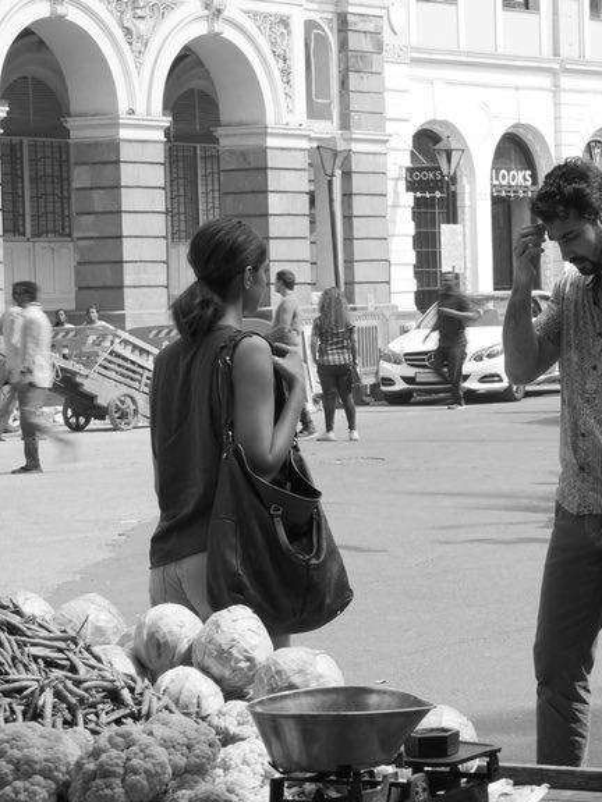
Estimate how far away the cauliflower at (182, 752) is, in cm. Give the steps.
Edges: (164, 713), (191, 790)
True size ≈ 15.8 cm
Size in pixels = √((191 - 164)² + (790 - 713)²) = 82 px
Focal length ≈ 2040 px
Depth = focal length × true size / size in pixels = 2040 × 15.8 / 82 = 393.1 cm
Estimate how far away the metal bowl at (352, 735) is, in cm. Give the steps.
Edges: (252, 720), (434, 706)
True size ≈ 32.9 cm
Size in pixels = √((434 - 252)² + (720 - 706)²) = 183 px
Depth = focal length × true size / size in pixels = 2040 × 32.9 / 183 = 366.8 cm
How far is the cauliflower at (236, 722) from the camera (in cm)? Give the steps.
Edges: (207, 722), (254, 722)
True size ≈ 10.2 cm
Size in pixels = 254 - 207 = 47 px
Depth = focal length × true size / size in pixels = 2040 × 10.2 / 47 = 442.7 cm
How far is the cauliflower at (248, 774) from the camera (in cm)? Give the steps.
Edges: (212, 771), (276, 771)
True size ≈ 12.5 cm
Size in pixels = 276 - 212 = 64 px
Depth = focal length × true size / size in pixels = 2040 × 12.5 / 64 = 398.4 cm
